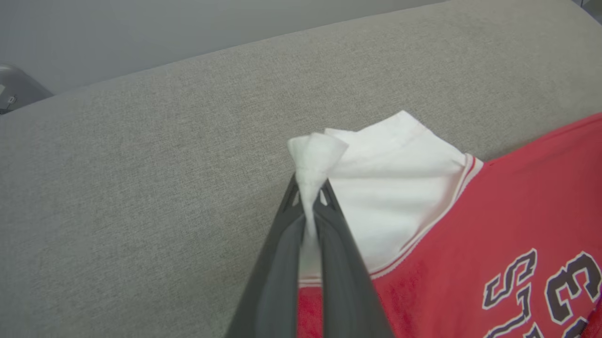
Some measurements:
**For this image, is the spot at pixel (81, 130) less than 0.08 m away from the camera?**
No.

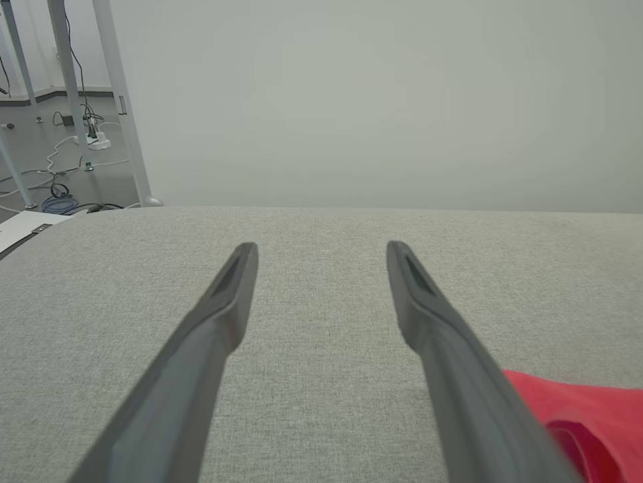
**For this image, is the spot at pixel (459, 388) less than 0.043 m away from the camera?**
No.

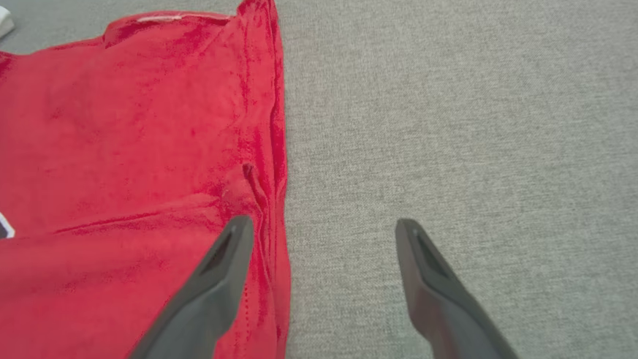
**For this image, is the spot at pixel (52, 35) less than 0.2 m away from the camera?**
No.

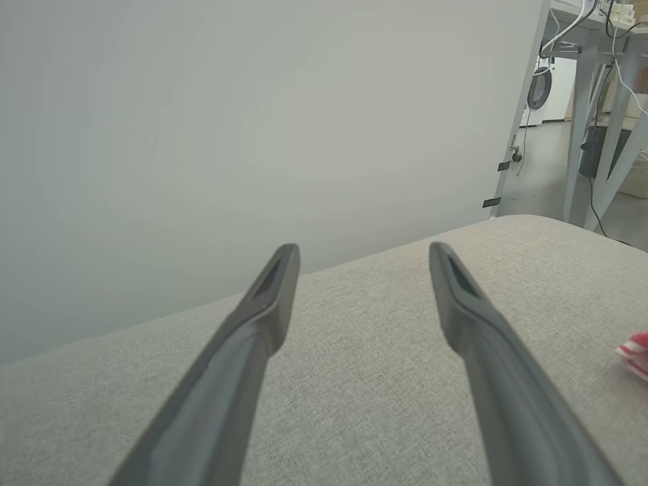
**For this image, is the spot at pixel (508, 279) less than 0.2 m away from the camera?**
No.

